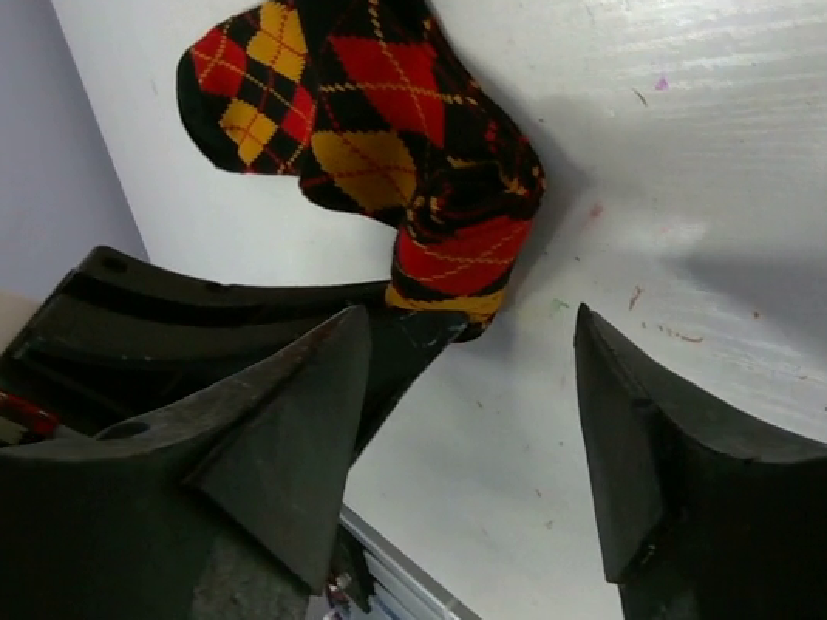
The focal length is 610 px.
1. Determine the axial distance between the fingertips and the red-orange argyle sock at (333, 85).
About 8.8 cm
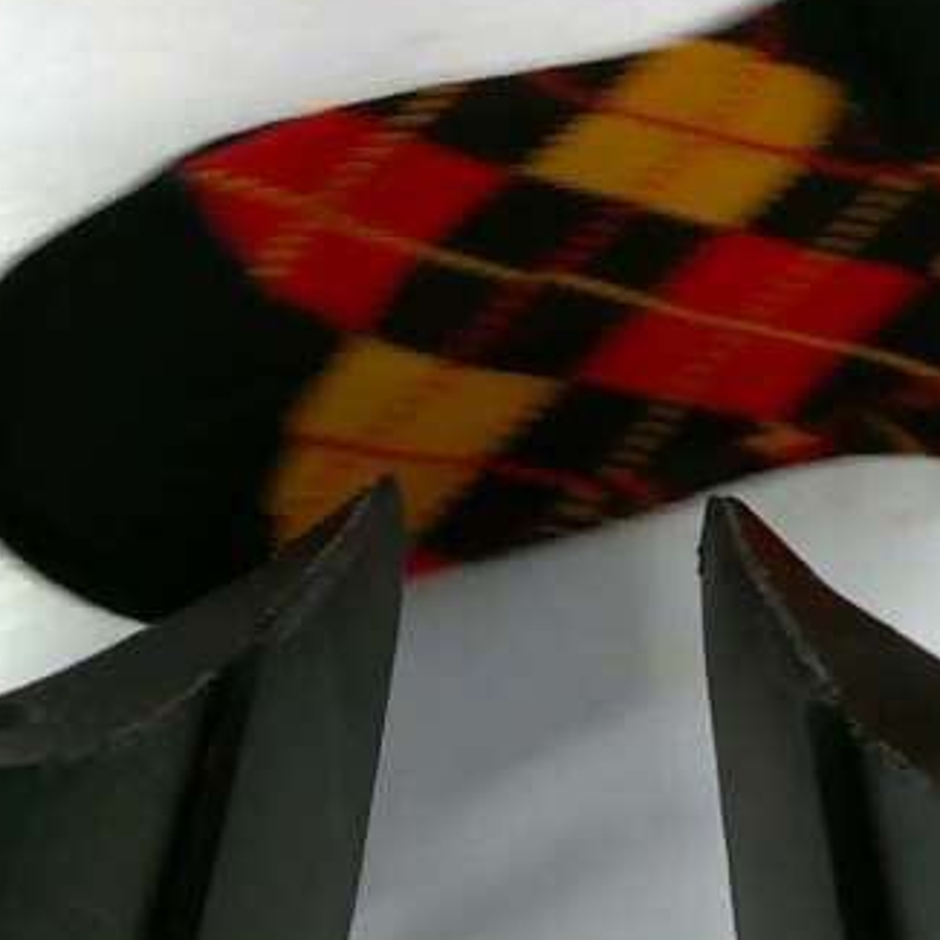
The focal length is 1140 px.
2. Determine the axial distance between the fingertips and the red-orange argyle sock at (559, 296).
About 4.8 cm
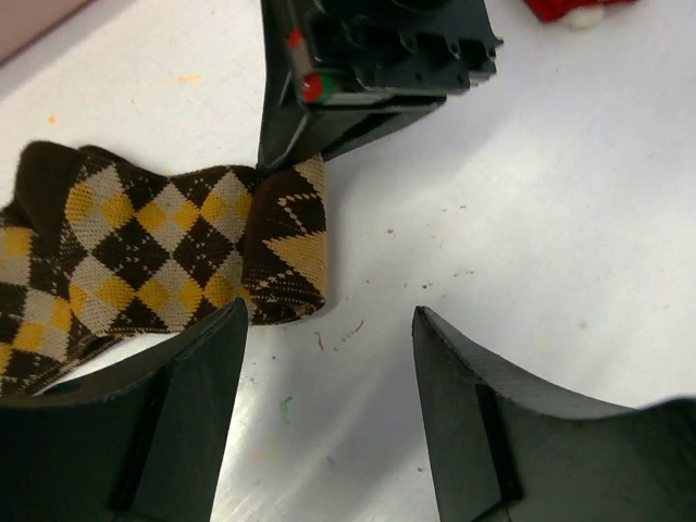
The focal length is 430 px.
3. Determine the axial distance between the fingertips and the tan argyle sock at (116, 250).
About 3.5 cm
